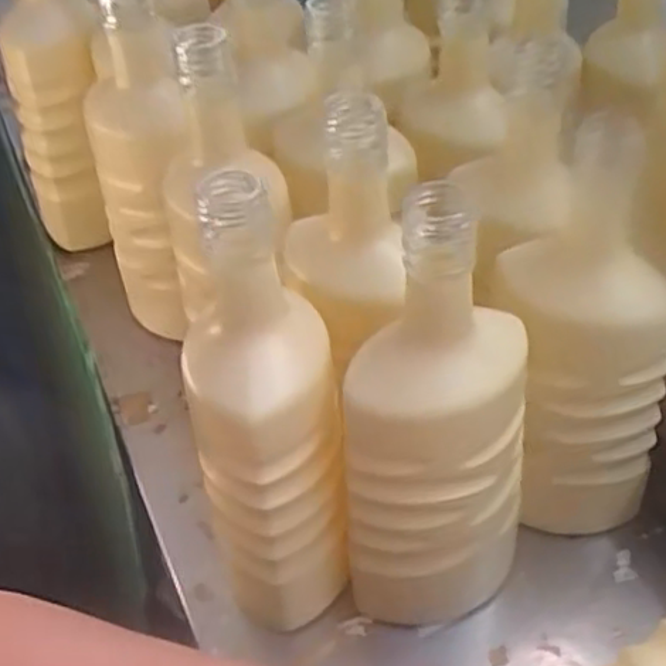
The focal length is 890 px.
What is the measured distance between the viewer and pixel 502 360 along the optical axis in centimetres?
39.0

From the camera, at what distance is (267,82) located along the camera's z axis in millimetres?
615

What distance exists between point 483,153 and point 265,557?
262 millimetres

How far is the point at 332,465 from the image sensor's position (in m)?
0.44

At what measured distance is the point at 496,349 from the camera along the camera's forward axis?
389 mm

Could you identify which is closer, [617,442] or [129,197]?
[617,442]

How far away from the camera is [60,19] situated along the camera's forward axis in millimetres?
632

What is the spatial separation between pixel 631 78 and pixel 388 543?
1.189 feet

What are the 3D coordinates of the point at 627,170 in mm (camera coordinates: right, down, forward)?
(135, -74, 400)

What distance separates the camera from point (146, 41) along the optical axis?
0.55 meters

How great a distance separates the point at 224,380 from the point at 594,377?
185 mm

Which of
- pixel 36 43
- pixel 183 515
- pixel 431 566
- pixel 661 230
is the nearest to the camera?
pixel 431 566

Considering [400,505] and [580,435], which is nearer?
[400,505]

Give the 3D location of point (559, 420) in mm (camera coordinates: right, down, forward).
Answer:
(121, 47, 462)

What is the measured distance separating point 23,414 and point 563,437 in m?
0.68

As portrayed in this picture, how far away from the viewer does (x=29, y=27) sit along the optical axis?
0.62 metres

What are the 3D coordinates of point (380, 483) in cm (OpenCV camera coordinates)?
(2.3, 7.2, 41.7)

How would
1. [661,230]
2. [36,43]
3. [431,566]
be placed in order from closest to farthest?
[431,566] < [661,230] < [36,43]

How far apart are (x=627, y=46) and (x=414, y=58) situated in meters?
0.14

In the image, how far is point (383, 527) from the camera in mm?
435

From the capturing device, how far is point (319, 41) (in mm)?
499

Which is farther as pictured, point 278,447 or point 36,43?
point 36,43

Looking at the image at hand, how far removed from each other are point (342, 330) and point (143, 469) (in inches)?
7.79
